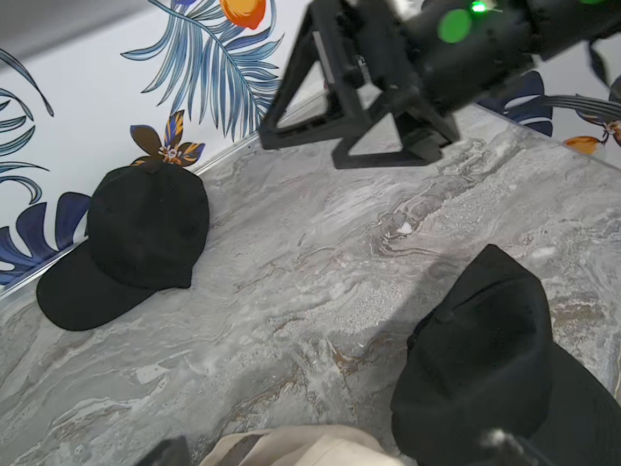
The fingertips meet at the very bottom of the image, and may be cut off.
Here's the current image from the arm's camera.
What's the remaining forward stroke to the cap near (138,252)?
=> 33.3 centimeters
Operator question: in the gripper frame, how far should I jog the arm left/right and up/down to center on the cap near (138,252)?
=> left: 25.0 centimeters; down: 10.7 centimeters
